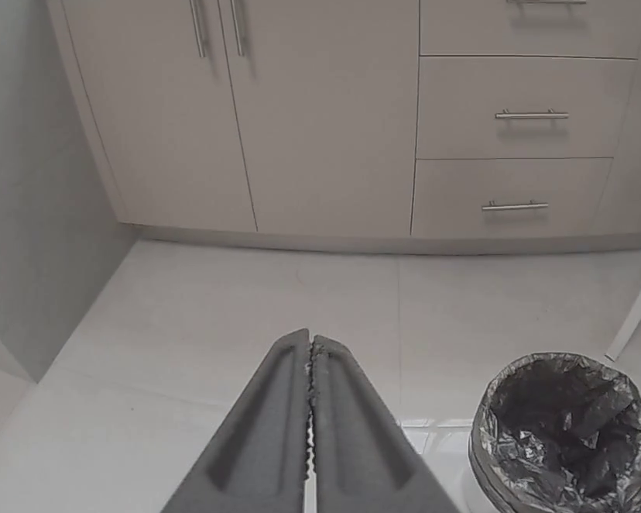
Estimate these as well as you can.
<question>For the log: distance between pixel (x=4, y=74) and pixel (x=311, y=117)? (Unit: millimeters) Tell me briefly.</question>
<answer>Somewhere around 638 millimetres.</answer>
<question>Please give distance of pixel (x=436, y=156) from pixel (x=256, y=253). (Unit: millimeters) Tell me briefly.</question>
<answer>About 572 millimetres, straight-line.</answer>
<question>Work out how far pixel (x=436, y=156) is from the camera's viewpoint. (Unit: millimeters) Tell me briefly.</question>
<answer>It's about 801 millimetres away.</answer>
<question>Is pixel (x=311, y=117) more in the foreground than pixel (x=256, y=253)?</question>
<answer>yep</answer>
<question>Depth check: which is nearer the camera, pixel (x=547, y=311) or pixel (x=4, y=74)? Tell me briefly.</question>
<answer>I'd say pixel (x=4, y=74).</answer>
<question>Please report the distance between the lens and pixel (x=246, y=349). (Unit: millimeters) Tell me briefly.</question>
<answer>About 909 millimetres from the camera.</answer>
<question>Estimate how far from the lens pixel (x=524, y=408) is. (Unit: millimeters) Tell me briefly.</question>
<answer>Estimated at 598 millimetres.</answer>
